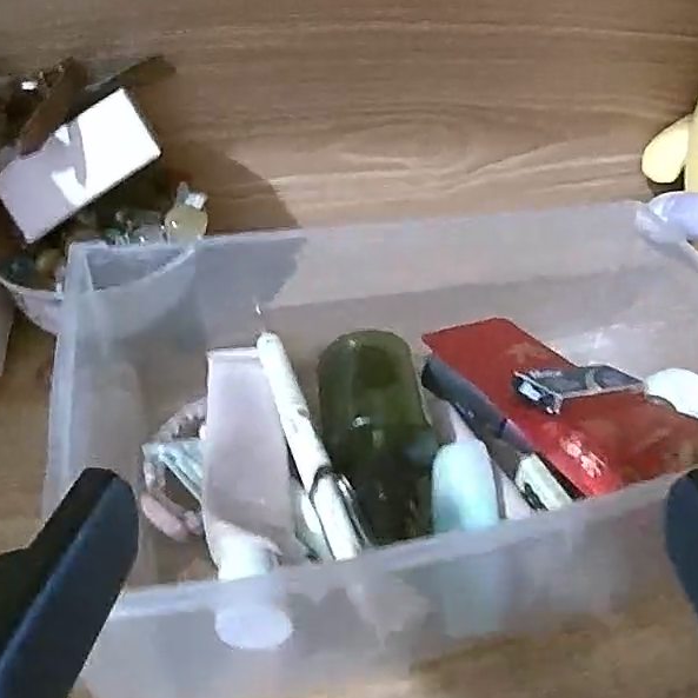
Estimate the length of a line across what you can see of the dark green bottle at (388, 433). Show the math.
Real span ≈ 3.8 cm
Edges: (327, 452), (427, 422)
Span in the image = √((427 − 327)² + (452 − 422)²) = 104 px
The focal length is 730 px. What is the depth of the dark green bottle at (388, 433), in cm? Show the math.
Depth = focal length × real span / span in the image = 730 × 3.8 / 104 = 26.7 cm
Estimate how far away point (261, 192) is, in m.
0.397
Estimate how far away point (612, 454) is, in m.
0.238
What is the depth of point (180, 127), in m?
0.363
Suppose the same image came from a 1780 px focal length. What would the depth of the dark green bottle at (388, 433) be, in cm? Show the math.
Depth = focal length × real span / span in the image = 1780 × 3.8 / 104 = 65.0 cm
